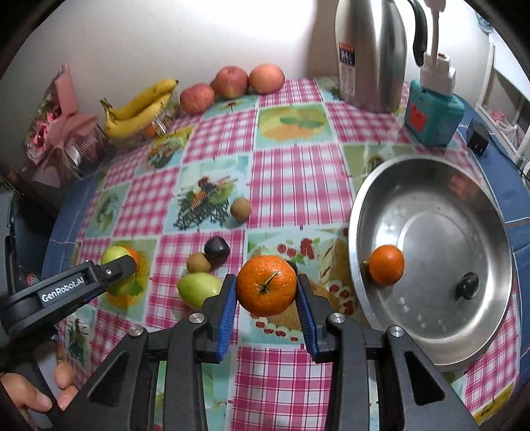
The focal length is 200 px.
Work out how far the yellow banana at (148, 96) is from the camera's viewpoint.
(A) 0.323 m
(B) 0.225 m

(A)

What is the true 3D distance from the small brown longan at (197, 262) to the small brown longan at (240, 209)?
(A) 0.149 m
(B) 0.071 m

(B)

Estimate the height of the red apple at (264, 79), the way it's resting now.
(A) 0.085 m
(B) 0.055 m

(B)

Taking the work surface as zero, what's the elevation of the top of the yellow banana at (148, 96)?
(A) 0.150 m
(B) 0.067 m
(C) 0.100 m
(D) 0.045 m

(C)

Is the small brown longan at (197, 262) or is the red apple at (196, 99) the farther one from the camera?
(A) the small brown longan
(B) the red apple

(B)

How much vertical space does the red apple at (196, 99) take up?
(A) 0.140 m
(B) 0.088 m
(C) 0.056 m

(C)

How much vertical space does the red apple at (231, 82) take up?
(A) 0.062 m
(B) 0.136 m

(A)

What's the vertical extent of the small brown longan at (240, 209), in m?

0.022 m

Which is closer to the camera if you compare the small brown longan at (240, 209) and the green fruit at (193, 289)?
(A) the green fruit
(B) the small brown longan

(A)

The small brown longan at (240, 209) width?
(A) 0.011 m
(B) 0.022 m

(B)

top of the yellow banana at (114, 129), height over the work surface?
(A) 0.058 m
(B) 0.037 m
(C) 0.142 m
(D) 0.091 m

(D)

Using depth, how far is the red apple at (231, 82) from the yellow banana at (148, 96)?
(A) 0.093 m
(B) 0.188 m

(B)

